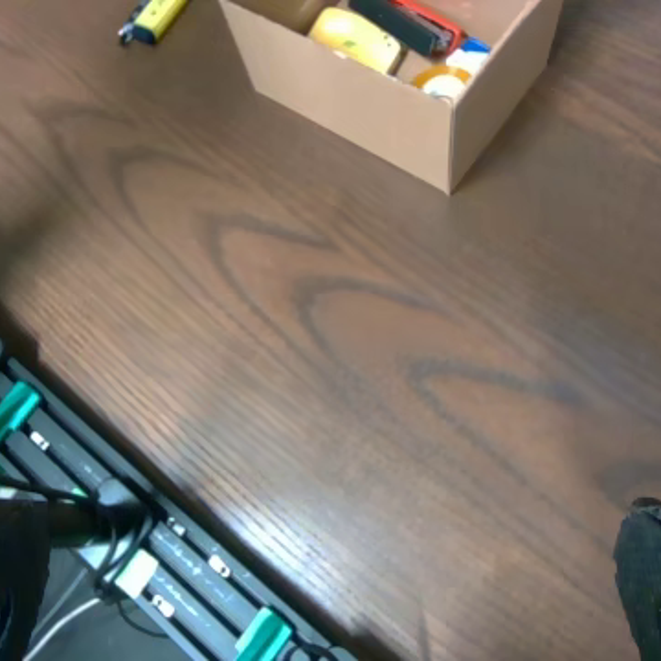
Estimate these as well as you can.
Q1. Which ways, and how much each, should the gripper shift so its fingertips land on the box at 382,83? Roughly is fine. Spell it out.
A1. Thirty-six millimetres right, fifty-five millimetres up, three hundred forty millimetres forward.

